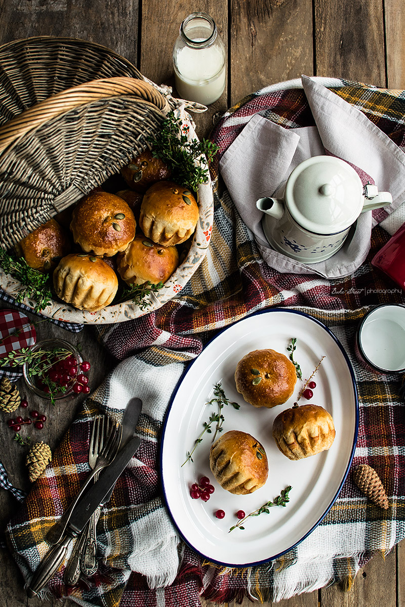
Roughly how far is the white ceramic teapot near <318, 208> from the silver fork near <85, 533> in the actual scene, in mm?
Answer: 435 millimetres or so.
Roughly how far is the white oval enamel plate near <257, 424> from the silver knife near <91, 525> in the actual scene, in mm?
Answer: 218 millimetres or so.
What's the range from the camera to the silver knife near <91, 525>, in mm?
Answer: The silver knife near <91, 525> sits about 728 millimetres away.
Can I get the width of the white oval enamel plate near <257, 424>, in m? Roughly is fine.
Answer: Something like 0.22 metres.
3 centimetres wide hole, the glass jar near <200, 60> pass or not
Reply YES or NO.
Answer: NO
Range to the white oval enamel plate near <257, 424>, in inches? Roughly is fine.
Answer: That's 30 inches.
